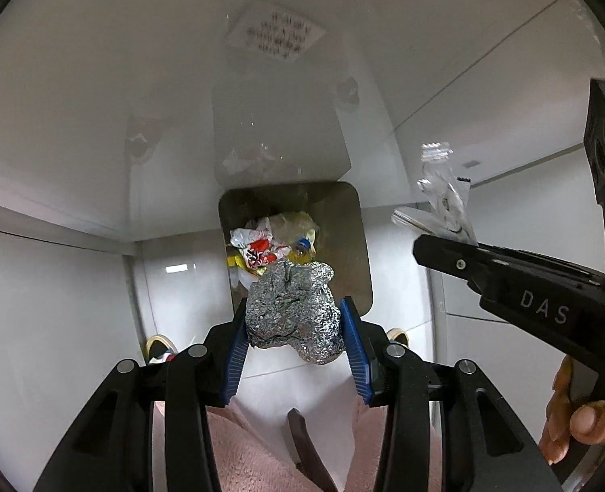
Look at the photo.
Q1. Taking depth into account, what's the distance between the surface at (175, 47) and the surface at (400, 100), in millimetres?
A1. 158

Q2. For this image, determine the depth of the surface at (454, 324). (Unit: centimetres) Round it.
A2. 68

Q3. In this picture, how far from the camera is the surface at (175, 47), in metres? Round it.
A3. 0.08

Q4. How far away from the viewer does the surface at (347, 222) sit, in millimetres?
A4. 362

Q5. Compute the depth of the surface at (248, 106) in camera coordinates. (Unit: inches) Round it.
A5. 6

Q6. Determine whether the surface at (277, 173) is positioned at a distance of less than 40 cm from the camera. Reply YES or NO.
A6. YES.

